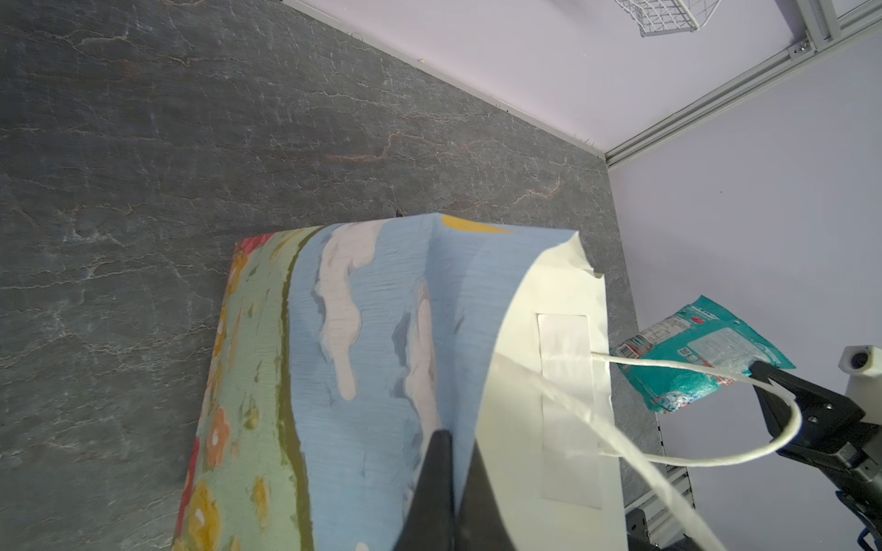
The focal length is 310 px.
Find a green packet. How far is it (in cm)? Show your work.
Position in the image: (703, 335)
Edges: (684, 307), (714, 390)
Apparent size = sqrt((714 - 684)^2 + (390 - 307)^2) = 88 px
True size: about 11.2 cm
Depth = focal length * true size / apparent size = 310 * 11.2 / 88 = 39.5 cm
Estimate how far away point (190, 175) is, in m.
0.302
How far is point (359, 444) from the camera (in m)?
0.119
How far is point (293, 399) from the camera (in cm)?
14.9
